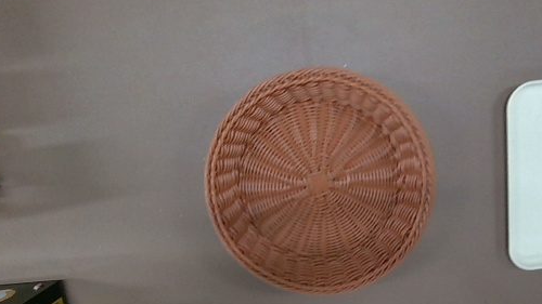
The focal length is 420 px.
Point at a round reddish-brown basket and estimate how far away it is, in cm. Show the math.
Position in the image: (321, 172)
Edge pixels: (206, 181), (434, 181)
Size in the image = 434 − 206 = 228 px
Physical size ≈ 28.8 cm
Distance from the camera = focal length × physical size / size in the image = 420 × 28.8 / 228 = 53.1 cm
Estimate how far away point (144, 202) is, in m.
0.594
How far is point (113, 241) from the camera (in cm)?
60.7
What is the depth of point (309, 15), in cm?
53.9
